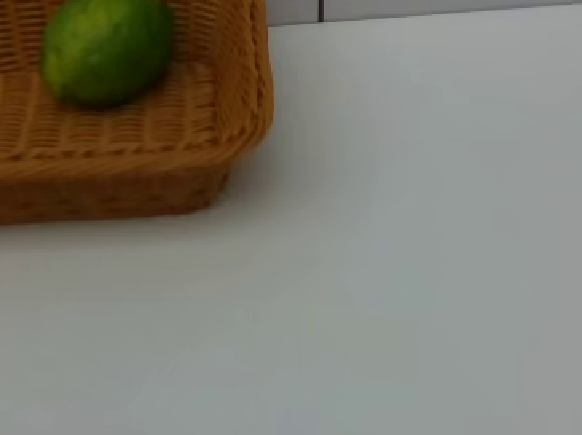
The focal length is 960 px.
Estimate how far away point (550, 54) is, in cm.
61.9
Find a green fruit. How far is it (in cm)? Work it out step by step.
Location: (107, 50)
Edge pixels: (43, 44), (173, 44)
Size in the image = 173 - 43 = 130 px
Actual size ~ 7.9 cm
Depth = focal length * actual size / size in the image = 960 * 7.9 / 130 = 58.3 cm
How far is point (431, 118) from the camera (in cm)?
58.7
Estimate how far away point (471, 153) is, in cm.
56.2
